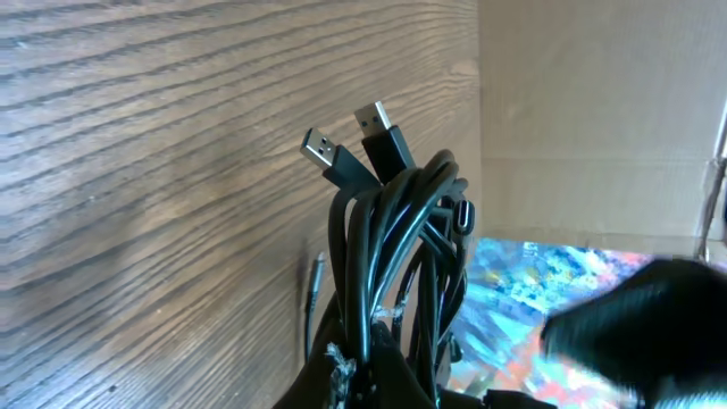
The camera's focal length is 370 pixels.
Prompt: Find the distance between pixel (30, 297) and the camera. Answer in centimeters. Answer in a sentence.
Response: The estimated depth of pixel (30, 297) from the camera is 11.9 centimeters.

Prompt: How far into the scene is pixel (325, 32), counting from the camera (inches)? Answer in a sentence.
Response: The camera is separated from pixel (325, 32) by 10.3 inches.

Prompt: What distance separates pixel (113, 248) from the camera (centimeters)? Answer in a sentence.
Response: Pixel (113, 248) is at a depth of 14.1 centimeters.

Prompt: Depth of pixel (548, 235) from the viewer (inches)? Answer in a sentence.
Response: Relative to the camera, pixel (548, 235) sits at a depth of 34.3 inches.

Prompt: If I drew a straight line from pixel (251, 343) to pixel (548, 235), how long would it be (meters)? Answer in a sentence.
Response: Taking depth into account, pixel (251, 343) and pixel (548, 235) are 0.826 meters apart.

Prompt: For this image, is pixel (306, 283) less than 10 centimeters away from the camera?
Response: Nope.

